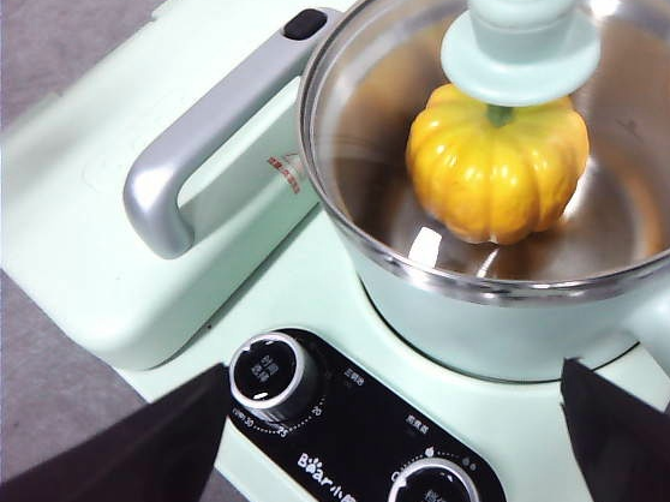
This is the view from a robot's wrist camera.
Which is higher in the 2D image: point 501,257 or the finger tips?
In the 2D image, point 501,257 appears higher than the finger tips.
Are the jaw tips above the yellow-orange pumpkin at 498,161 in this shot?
No.
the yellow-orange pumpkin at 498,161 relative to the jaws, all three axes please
To get to the yellow-orange pumpkin at 498,161: 4.3 cm to the right, 2.5 cm up and 11.7 cm forward.
